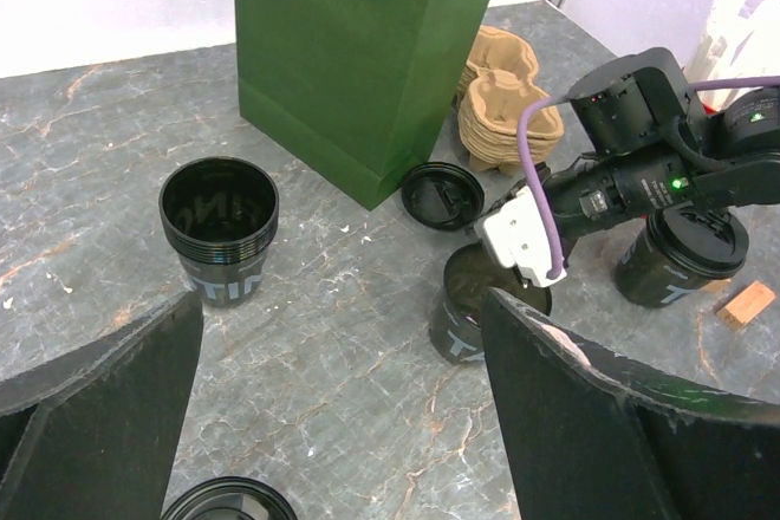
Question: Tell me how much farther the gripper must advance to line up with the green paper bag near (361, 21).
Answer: 318 mm

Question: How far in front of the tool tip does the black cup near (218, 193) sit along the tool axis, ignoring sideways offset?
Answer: 225 mm

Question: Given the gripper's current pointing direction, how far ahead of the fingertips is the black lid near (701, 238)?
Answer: 210 mm

